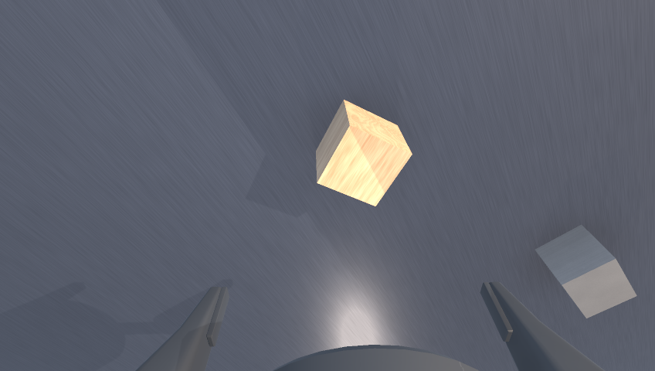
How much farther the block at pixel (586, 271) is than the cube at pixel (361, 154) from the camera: 6.4 cm.
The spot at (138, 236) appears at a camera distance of 27.3 cm.
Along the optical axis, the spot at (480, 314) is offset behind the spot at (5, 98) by 13.2 cm.
